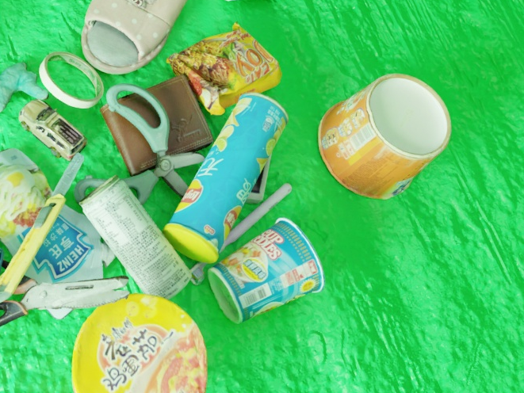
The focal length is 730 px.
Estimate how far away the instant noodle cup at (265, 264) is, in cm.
84.8
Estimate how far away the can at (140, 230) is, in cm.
82.6
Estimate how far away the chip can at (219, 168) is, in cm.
87.8
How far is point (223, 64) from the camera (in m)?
0.955
